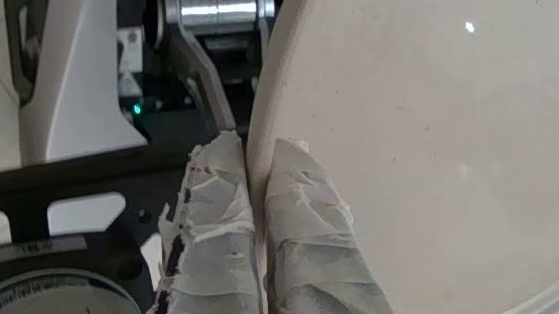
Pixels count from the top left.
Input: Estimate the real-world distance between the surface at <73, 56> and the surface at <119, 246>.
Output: About 55.8 centimeters
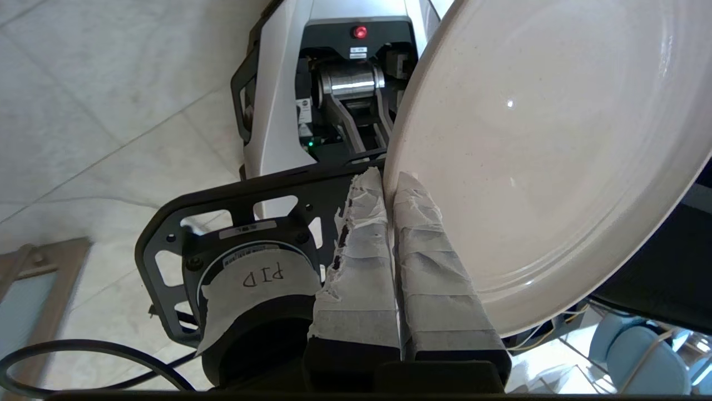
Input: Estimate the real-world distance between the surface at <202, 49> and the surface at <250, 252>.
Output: About 84.7 centimeters
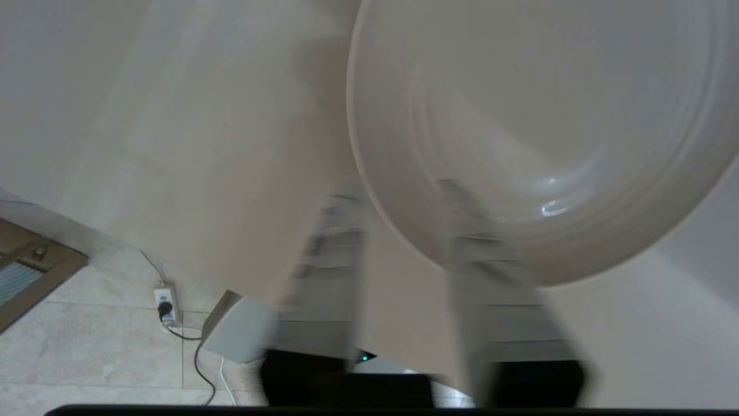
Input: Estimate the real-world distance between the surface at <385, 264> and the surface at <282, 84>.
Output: About 11.5 centimeters
